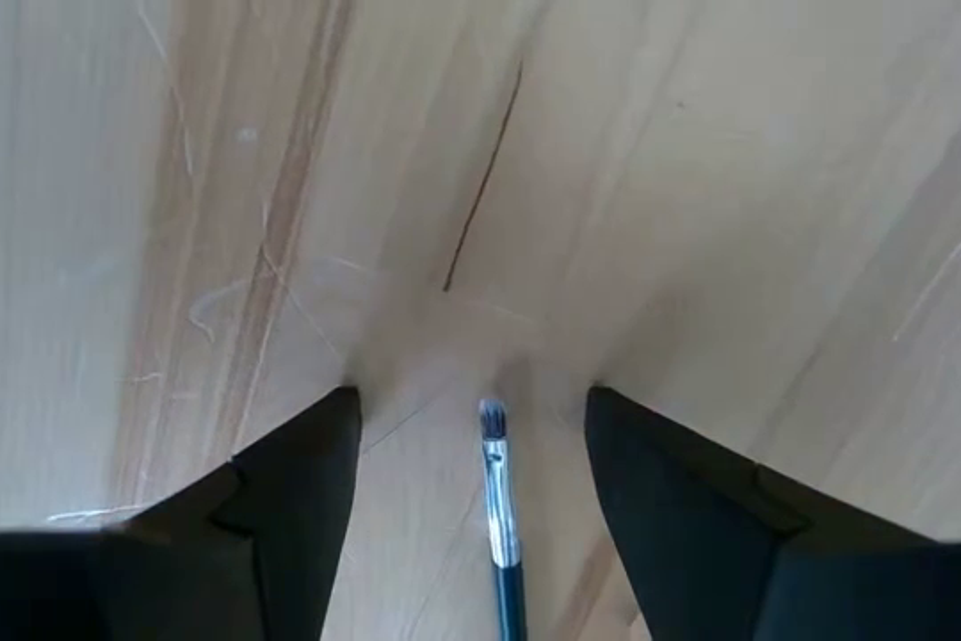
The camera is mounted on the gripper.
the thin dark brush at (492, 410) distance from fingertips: 0.4 in
